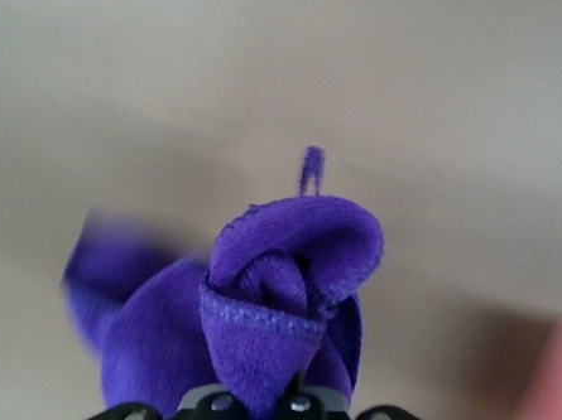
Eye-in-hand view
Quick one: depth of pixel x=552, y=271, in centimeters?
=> Around 30.5 centimeters.
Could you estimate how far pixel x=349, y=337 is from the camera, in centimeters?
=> Around 17.2 centimeters.
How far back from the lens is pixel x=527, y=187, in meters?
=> Around 0.291 meters.
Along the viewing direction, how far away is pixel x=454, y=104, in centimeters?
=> Around 28.0 centimeters.
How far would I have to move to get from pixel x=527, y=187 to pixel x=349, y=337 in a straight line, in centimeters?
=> Around 18.4 centimeters.
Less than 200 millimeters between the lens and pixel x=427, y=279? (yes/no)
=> No.
